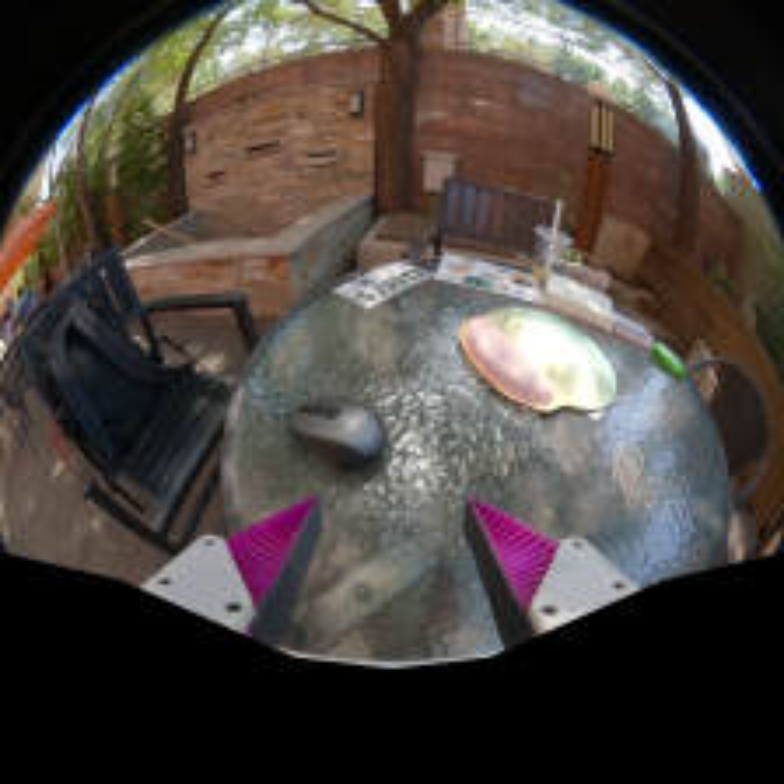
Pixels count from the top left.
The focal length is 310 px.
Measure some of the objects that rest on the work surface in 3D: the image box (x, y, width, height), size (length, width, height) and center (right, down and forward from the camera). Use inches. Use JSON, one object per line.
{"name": "black computer mouse", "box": [290, 396, 98, 76], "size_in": [3.3, 2.0, 1.4], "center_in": [-1.9, 1.5, 10.5]}

